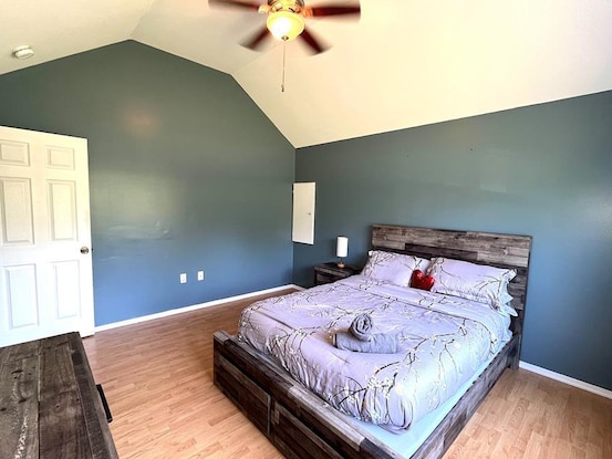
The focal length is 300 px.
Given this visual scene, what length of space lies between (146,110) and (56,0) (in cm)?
153

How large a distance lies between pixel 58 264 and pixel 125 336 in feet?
3.17

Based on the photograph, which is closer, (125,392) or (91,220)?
(125,392)

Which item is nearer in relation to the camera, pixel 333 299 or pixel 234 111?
pixel 333 299

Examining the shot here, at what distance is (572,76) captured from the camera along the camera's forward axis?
236 centimetres

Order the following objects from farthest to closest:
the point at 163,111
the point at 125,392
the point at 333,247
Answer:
1. the point at 333,247
2. the point at 163,111
3. the point at 125,392

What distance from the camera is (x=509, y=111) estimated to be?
110 inches

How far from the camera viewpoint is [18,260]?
2.63 meters

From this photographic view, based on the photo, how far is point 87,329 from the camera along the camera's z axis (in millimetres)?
3050

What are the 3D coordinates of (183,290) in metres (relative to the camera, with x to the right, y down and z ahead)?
(-1.59, 0.79, 3.85)

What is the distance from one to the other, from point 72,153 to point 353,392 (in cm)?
324

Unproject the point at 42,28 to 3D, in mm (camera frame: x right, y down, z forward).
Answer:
(-1909, -1458, 2147)

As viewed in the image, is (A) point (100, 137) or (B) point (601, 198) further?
(A) point (100, 137)

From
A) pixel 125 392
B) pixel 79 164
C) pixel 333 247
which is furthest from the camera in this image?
pixel 333 247

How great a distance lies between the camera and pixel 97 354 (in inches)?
108

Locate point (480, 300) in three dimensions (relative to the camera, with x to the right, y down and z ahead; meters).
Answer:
(1.50, 0.61, 2.59)

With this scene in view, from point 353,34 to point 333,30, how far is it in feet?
0.61

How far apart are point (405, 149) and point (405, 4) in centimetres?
153

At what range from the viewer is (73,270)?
9.60ft

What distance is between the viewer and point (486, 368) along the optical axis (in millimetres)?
2092

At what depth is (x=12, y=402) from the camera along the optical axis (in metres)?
0.97

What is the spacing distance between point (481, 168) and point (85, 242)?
4.03 m

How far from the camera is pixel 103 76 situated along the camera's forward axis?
3.10m
